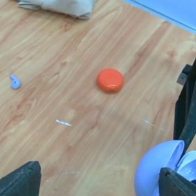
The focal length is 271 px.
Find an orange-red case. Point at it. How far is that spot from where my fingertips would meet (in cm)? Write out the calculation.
Where the fingertips would meet: at (97, 170), depth: about 14.9 cm
Orange-red case: at (110, 80), depth: about 48.7 cm
Ahead = object depth - fingertip depth = 48.7 - 14.9 = 33.8 cm
Right of the fingertips: about 2.2 cm
Down from the fingertips: about -12.1 cm
Distance = sqrt(ahead^2 + right^2 + down^2) = sqrt(33.8^2 + 2.2^2 + (-12.1)^2) = 36.0 cm
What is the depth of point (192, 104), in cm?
17.4
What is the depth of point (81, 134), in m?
0.444
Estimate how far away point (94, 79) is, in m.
0.508
